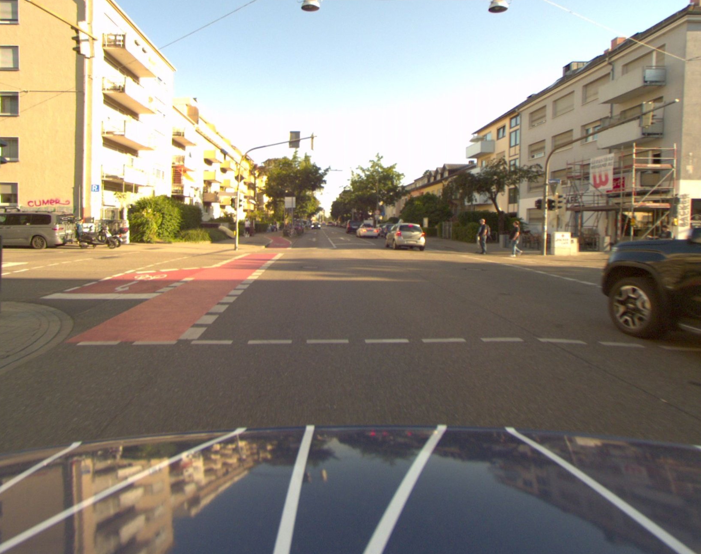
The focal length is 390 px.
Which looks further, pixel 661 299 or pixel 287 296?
pixel 287 296

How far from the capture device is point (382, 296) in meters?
8.10

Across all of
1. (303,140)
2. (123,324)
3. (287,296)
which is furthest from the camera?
(303,140)

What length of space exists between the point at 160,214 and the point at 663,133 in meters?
29.2

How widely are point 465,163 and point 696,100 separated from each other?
38698 mm

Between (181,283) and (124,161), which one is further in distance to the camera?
(124,161)

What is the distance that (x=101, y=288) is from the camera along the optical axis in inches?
343

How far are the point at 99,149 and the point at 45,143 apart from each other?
300cm

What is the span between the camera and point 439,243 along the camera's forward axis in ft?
95.6

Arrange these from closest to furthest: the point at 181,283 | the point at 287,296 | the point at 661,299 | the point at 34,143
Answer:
the point at 661,299
the point at 287,296
the point at 181,283
the point at 34,143

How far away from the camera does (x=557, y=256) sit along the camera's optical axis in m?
20.6

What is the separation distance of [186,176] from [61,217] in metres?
22.7

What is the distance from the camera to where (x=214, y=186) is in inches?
2008

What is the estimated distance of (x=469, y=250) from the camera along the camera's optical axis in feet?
77.6

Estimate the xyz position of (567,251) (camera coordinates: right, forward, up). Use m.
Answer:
(10.93, 21.27, 1.42)

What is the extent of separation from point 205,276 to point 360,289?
479cm

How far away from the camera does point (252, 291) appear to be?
8.62m

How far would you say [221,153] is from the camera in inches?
1870

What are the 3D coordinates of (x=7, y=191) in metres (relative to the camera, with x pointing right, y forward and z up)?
(-20.95, 21.11, 5.07)

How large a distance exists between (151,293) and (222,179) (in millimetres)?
44192

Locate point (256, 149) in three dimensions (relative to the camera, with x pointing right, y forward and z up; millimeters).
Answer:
(-5076, 19603, 6713)

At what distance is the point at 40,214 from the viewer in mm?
17760

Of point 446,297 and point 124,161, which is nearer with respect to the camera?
point 446,297
